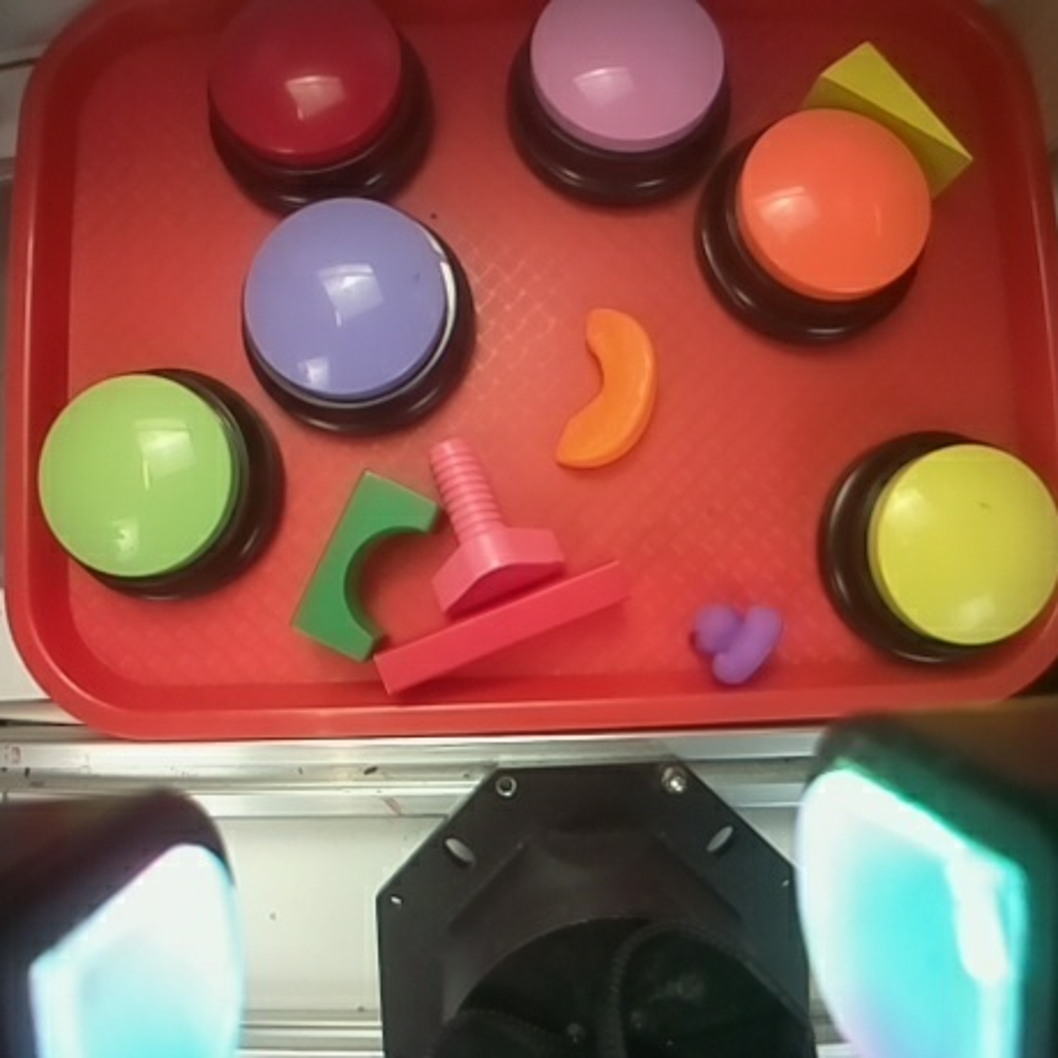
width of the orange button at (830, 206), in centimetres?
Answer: 7.2 centimetres
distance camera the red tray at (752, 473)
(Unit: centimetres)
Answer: Roughly 29.1 centimetres from the viewpoint.
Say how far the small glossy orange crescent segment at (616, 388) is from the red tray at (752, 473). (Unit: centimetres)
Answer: approx 6.3 centimetres
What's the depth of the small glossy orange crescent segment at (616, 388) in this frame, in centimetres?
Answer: Estimated at 27.8 centimetres.
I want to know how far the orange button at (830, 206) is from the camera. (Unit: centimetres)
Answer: About 26.3 centimetres.
